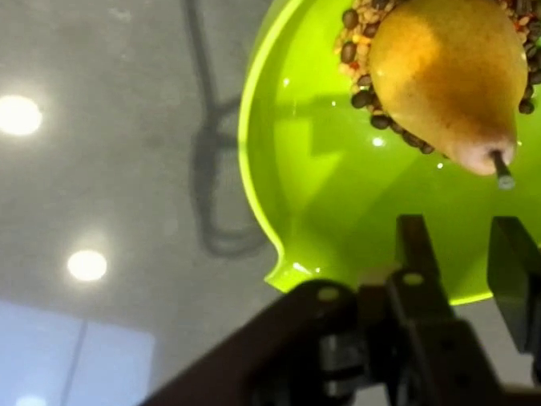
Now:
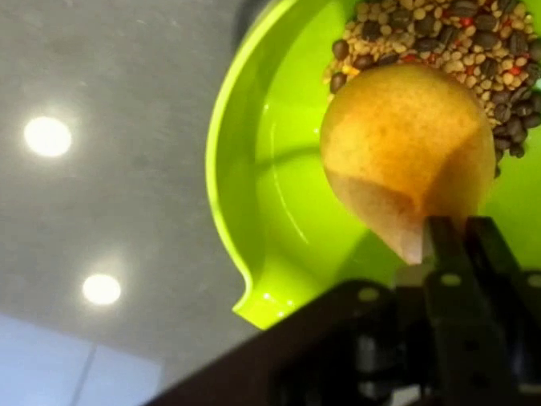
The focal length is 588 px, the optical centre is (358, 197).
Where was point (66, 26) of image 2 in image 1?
[75, 11]
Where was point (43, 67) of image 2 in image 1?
[54, 54]
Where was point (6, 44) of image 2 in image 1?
[15, 33]
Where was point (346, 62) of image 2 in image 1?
[356, 31]
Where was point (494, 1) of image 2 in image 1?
out of view
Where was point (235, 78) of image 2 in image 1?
[264, 58]
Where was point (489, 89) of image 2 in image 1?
hidden
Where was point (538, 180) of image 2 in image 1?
out of view
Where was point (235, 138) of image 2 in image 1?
[259, 115]
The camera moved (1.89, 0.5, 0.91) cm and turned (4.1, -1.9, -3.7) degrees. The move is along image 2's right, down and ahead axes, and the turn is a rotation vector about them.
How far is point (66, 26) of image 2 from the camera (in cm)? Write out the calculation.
Match in image 1: (75, 11)
Lens distortion: small
Without the rotation = (75, 11) rotated by (-4.1, 1.9, 3.7) degrees = (115, 42)
Disparity in x = 115 - 66 = 49 px
Pixels from centre = 115 - 358 = -243 px
Depth = (focal length * move right - pixels from centre * move ahead) / disparity = (588 * 1.89 - (-243) * 0.91) / 49 = (1111.32 - (-221.13)) / 49 = 1332.45 / 49 = 27.2 cm
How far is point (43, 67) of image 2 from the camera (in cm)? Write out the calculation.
Match in image 1: (54, 54)
Lens distortion: small
Without the rotation = (54, 54) rotated by (-4.1, 1.9, 3.7) degrees = (91, 82)
Disparity in x = 91 - 43 = 48 px
Pixels from centre = 91 - 358 = -267 px
Depth = (focal length * move right - pixels from centre * move ahead) / disparity = (588 * 1.89 - (-267) * 0.91) / 48 = (1111.32 - (-242.97)) / 48 = 1354.29 / 48 = 28.2 cm
